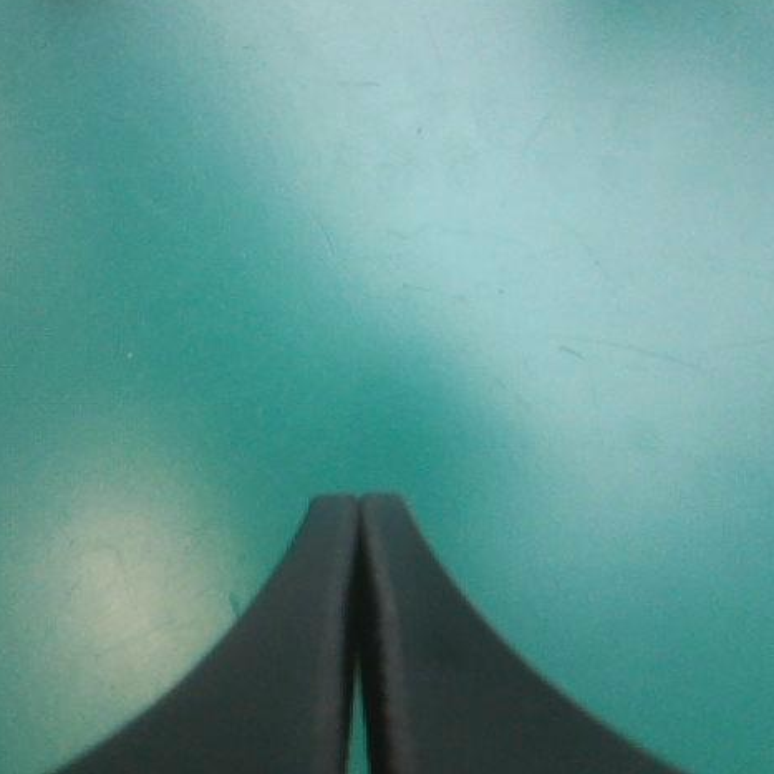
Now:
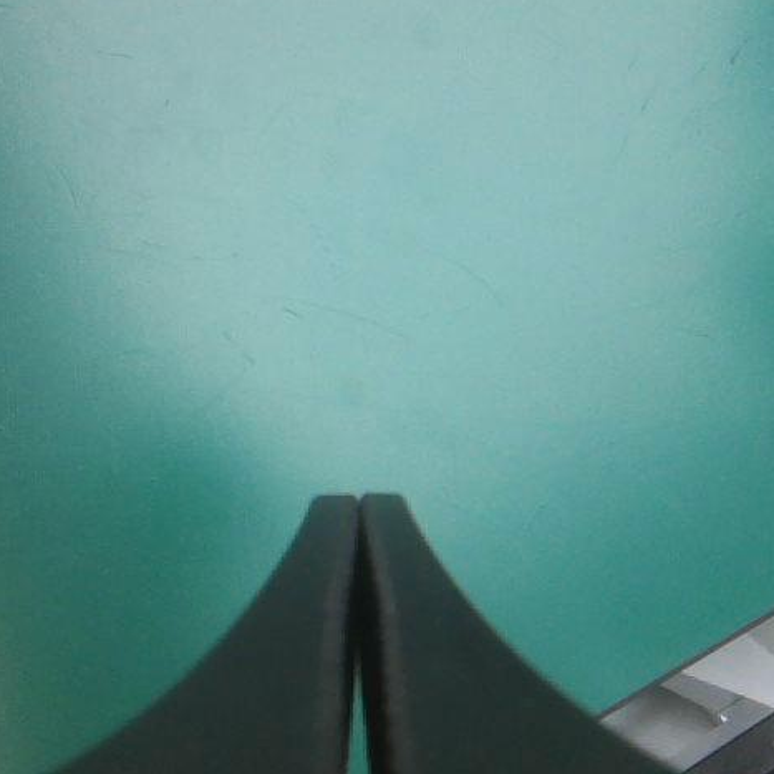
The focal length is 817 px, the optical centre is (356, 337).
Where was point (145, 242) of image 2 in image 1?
[403, 285]
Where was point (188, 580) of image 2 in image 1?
hidden
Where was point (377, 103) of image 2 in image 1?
[661, 95]
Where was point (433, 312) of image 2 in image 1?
[740, 341]
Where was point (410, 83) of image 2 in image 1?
[702, 65]
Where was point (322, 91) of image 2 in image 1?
[593, 90]
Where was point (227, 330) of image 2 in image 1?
[497, 375]
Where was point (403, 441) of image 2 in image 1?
[708, 494]
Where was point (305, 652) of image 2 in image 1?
on the gripper
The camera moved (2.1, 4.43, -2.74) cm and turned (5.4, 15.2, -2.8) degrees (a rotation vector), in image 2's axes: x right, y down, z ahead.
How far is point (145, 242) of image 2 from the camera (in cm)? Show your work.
In image 1: (403, 285)
Lens distortion: small
With the camera's turn undone = (403, 285) rotated by (-5.4, -15.2, 2.8) degrees = (184, 359)
Parallax in y = 359 - 242 = 117 px
Pixels from centre = 359 - 337 = 22 px
Depth = (focal length × move down - pixels from centre × move ahead) / parallax = (817 × 4.43 - 22 × (-2.74)) / 117 = (3619.31 - (-60.28)) / 117 = 3679.59 / 117 = 31.4 cm
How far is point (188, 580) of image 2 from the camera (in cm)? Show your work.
In image 1: hidden, so can't triangulate
Depth ≈ 30.7 cm
